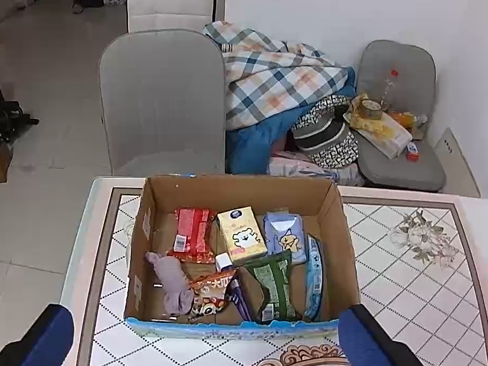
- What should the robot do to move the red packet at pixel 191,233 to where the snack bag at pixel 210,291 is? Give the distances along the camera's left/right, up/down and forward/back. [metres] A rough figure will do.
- 0.03 m to the right / 0.09 m down / 0.09 m back
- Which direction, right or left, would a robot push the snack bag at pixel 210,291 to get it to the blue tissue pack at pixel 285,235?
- right
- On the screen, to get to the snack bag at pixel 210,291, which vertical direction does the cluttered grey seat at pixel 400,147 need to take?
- down
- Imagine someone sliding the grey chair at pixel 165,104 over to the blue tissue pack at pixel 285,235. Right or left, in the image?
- right
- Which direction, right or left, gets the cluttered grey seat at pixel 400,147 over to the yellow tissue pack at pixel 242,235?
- left
